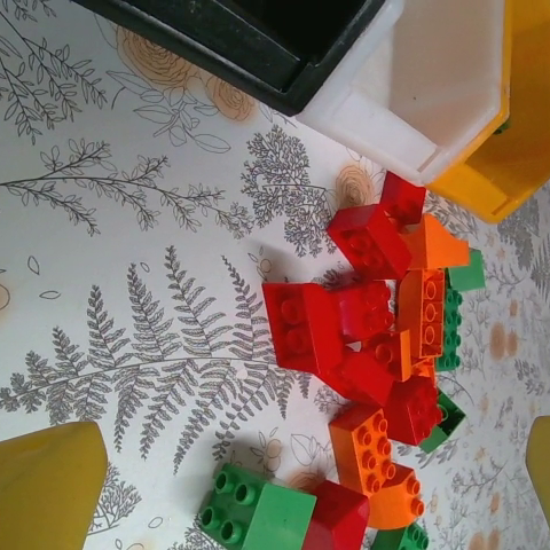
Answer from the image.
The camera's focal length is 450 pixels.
**Question:** Tapping the orange-yellow bin at (516,160) on its right edge sends it which way, away from the centre or toward the centre of the image?
**Answer:** toward the centre

**Question:** If this photo were rotated 180 degrees, which side of the orange brick at (358,432) would the green brick at (249,512) be on: left or right?
**Answer:** right

